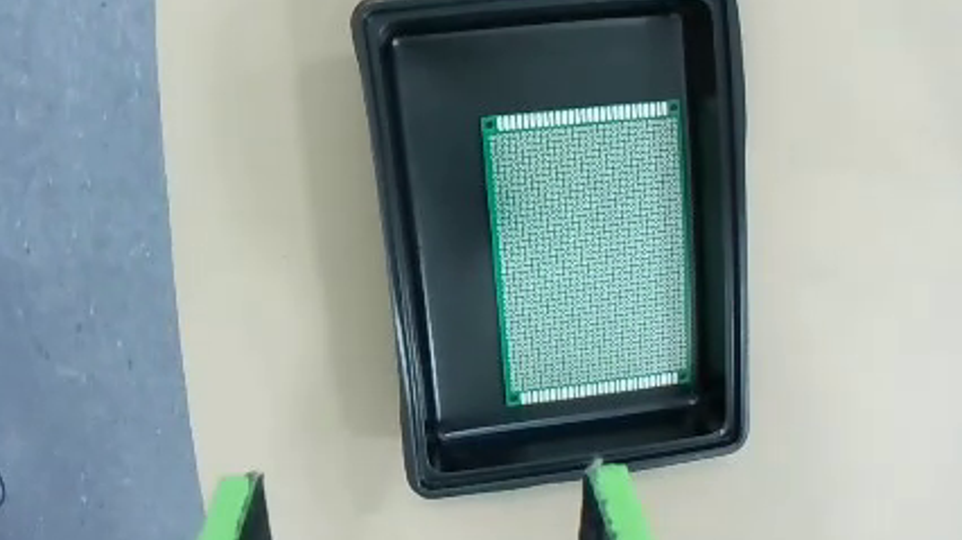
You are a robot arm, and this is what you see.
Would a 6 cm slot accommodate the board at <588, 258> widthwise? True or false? false
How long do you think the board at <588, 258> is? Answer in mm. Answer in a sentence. The length of the board at <588, 258> is about 120 mm.
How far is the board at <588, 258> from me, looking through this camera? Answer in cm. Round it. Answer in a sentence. From the viewpoint of this photo, the board at <588, 258> is 32 cm away.
